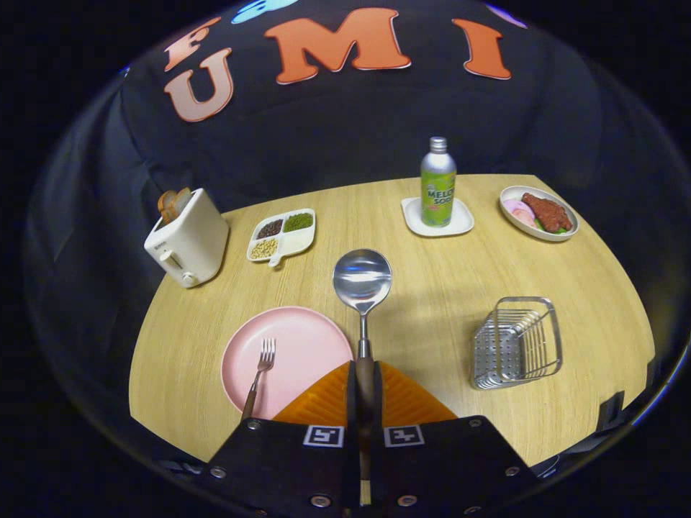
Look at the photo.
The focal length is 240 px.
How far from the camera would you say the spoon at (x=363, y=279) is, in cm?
Approximately 15.9 centimetres.
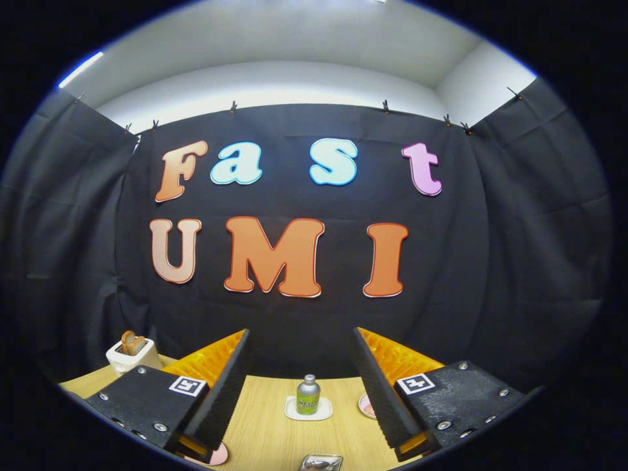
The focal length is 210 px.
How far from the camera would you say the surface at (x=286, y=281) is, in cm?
Approximately 71.3 centimetres.
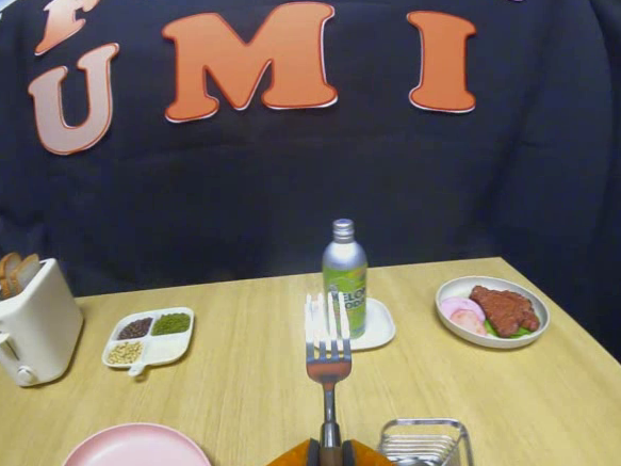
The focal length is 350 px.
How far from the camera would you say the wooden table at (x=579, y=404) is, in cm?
Approximately 29.8 centimetres.
